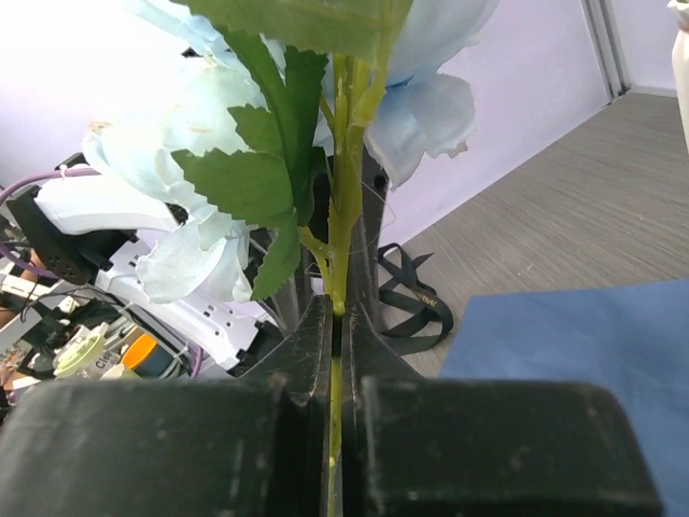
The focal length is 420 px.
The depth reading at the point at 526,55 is 75.1 cm.
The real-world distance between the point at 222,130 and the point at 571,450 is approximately 8.6 cm.
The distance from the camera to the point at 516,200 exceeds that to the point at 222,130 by 61.1 cm.
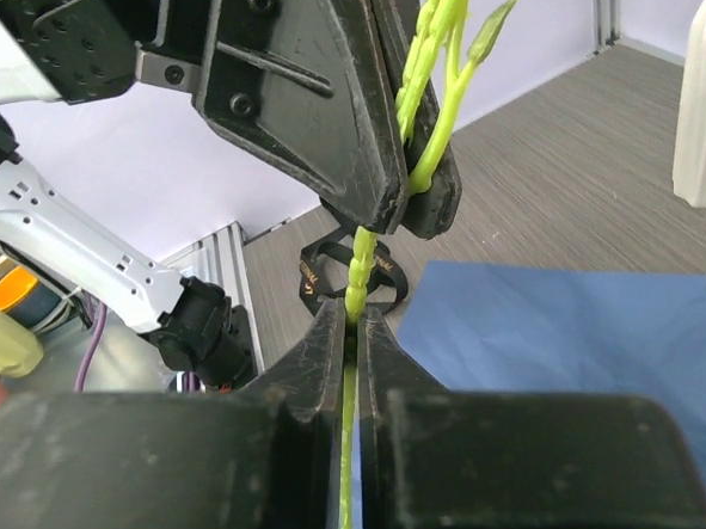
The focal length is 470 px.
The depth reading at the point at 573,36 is 77.7 cm.
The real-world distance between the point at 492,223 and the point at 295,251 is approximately 29.4 cm.
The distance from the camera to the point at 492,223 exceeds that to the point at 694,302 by 19.3 cm.
